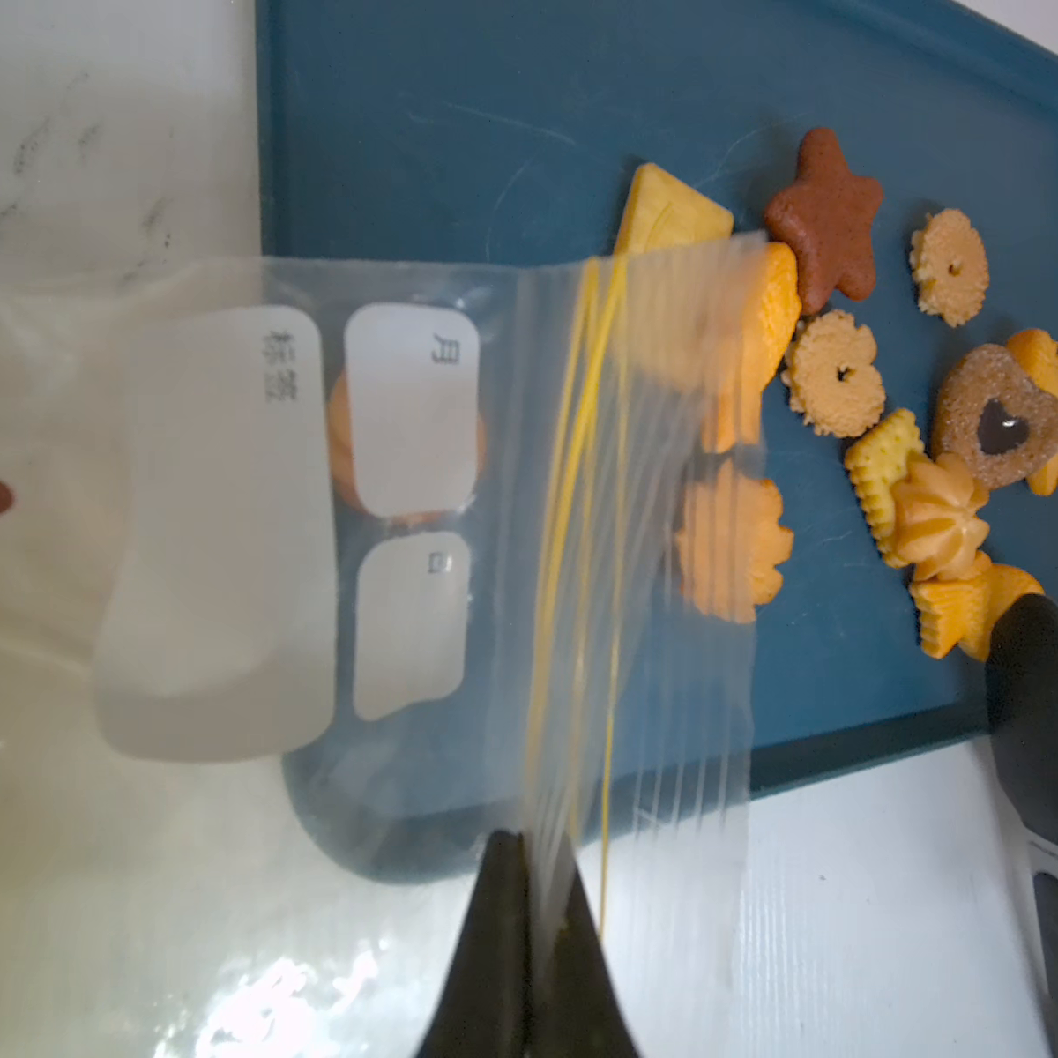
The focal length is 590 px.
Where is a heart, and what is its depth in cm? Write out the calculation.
Position in the image: (1000, 420)
Edges: (945, 379), (1039, 467)
Span in pixels = sqrt((1039 - 945)**2 + (467 - 379)**2) = 129 px
Actual span ~ 4.8 cm
Distance from the camera = focal length * actual span / span in pixels = 590 * 4.8 / 129 = 22.0 cm
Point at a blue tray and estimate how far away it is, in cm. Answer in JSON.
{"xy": [465, 126], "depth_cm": 15.9}
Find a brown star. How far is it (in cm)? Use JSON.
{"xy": [823, 211], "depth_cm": 18.6}
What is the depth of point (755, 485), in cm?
19.0
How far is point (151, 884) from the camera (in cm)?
13.1
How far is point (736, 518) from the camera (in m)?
0.188
